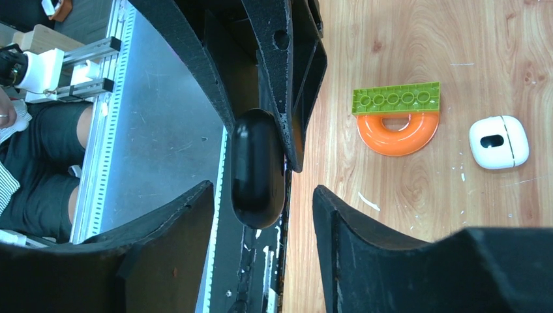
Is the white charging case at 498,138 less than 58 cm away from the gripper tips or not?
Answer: Yes.
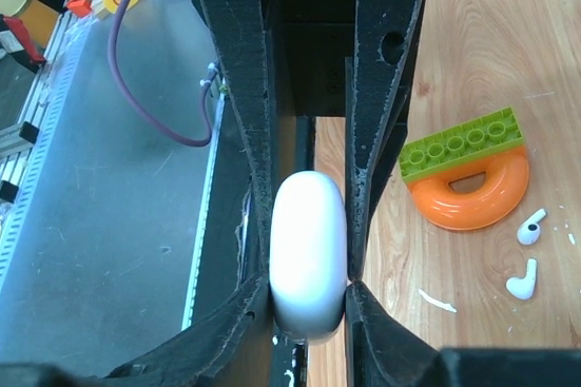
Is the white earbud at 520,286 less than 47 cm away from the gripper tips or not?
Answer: Yes.
